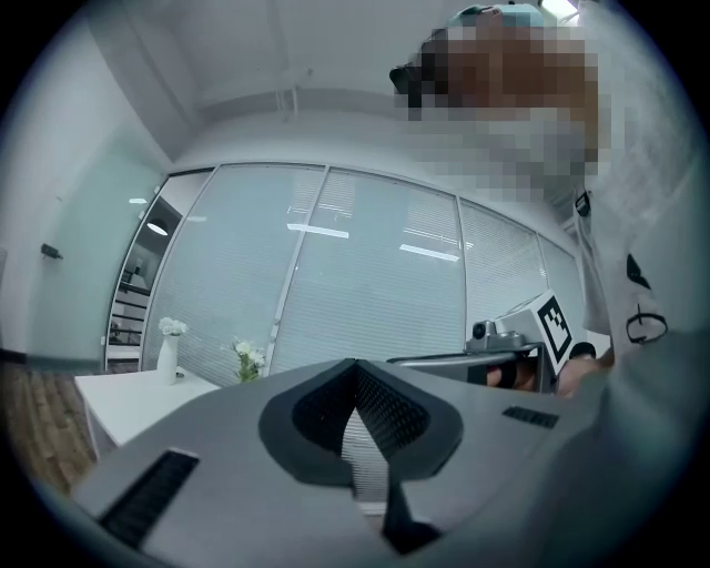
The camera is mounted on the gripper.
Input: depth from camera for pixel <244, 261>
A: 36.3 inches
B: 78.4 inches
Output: A: 36.3 inches
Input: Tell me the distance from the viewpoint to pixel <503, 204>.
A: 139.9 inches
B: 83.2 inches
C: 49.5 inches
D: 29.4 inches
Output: C: 49.5 inches
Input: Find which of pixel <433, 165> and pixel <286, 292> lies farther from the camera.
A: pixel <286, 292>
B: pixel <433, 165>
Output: B: pixel <433, 165>
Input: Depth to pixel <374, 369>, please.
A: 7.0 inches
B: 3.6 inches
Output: B: 3.6 inches
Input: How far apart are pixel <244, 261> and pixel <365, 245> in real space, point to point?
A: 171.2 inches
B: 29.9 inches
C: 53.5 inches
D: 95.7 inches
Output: B: 29.9 inches
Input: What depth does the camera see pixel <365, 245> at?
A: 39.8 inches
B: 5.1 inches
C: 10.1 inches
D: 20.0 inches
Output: A: 39.8 inches
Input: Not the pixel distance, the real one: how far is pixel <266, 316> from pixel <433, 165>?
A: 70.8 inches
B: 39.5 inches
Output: A: 70.8 inches
